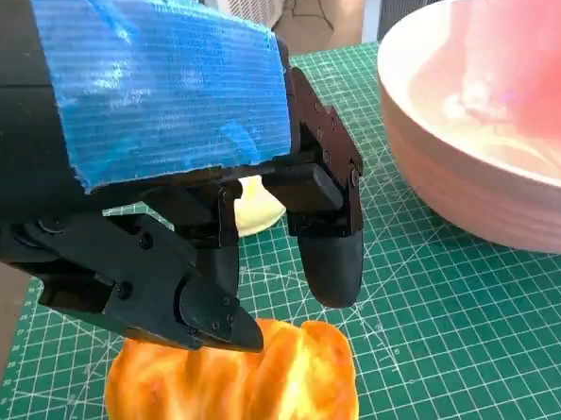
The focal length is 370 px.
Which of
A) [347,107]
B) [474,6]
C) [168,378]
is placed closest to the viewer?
[168,378]

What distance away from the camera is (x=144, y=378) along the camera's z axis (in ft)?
0.489

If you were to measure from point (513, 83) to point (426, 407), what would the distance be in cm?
23.7

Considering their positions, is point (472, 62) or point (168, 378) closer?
point (168, 378)

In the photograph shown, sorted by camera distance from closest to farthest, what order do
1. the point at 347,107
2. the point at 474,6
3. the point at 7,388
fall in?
the point at 7,388
the point at 474,6
the point at 347,107

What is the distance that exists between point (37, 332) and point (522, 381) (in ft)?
0.888

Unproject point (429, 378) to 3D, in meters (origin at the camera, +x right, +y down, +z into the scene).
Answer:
(0.076, 0.086, 0.185)

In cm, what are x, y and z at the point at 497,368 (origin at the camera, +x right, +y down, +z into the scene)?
(11.1, 8.1, 18.5)

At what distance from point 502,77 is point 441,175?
15.5 centimetres

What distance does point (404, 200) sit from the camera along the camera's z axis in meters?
0.264

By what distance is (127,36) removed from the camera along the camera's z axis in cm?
5.6

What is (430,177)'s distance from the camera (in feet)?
0.611

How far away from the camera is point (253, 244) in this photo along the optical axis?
9.84 inches

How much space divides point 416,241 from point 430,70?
12.1cm

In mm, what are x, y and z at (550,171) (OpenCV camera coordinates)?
(185, -27, 250)

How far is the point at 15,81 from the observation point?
0.048 meters

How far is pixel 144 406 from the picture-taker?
0.474 ft

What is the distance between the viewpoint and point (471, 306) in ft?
0.682

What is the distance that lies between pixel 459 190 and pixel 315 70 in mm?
262

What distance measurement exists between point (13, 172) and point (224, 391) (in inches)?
4.88

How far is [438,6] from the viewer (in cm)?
24.5

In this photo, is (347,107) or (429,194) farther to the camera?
(347,107)
